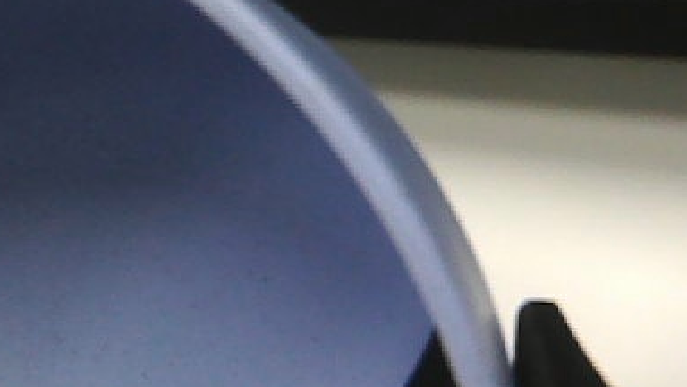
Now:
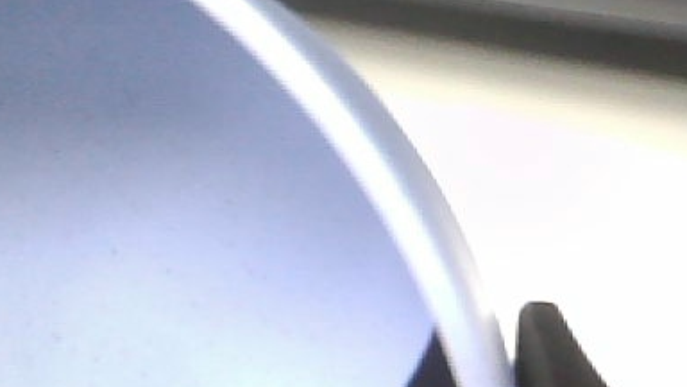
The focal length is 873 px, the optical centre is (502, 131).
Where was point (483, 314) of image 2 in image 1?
on the gripper
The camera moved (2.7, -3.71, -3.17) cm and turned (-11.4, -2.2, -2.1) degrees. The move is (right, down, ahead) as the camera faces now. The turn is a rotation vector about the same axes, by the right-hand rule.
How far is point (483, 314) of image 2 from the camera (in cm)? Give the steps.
In image 1: it moves with the camera, so can't triangulate
Estimated depth ≈ 10.6 cm
